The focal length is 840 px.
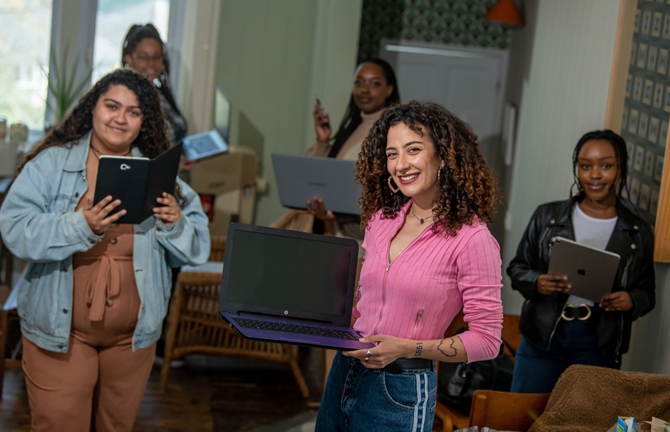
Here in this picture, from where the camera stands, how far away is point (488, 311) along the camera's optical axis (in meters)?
1.93

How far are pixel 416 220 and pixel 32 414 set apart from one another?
1.38 m

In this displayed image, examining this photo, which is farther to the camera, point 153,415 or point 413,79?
point 413,79

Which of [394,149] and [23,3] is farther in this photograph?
[23,3]

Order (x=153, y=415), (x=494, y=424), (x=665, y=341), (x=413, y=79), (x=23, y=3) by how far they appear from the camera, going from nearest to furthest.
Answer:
(x=494, y=424) → (x=665, y=341) → (x=153, y=415) → (x=23, y=3) → (x=413, y=79)

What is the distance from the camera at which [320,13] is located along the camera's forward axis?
5.69 metres

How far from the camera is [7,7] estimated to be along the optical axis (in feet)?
18.5

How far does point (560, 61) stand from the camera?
4.54 m

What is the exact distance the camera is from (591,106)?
3.97 m

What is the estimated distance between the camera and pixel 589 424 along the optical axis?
2463 millimetres

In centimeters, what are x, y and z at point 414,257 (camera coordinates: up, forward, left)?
(-10, 201, -19)

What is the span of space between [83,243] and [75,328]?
287 millimetres

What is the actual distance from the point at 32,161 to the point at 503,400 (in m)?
1.62

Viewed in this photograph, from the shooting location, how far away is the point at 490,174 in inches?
81.9

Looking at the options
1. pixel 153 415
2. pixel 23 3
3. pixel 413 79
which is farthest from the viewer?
pixel 413 79

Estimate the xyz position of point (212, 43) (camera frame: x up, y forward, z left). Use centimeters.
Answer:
(117, 567, 83)

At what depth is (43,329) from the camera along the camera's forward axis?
2.55 meters

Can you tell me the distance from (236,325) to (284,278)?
0.21m

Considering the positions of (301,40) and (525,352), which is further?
(301,40)

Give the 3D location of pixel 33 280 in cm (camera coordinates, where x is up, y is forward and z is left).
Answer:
(-20, 264, 95)

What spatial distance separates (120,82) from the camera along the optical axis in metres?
2.72

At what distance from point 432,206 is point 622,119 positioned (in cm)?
186

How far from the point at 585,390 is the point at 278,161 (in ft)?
6.22
